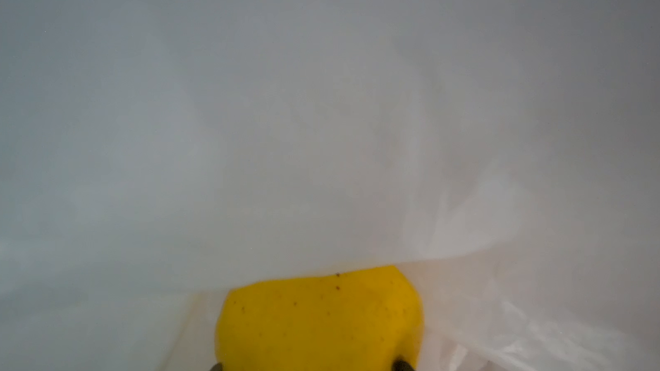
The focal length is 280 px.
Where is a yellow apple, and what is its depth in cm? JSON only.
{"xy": [317, 321], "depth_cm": 8.3}
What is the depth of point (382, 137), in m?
0.154
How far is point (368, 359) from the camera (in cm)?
7.8
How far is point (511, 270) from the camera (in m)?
0.123
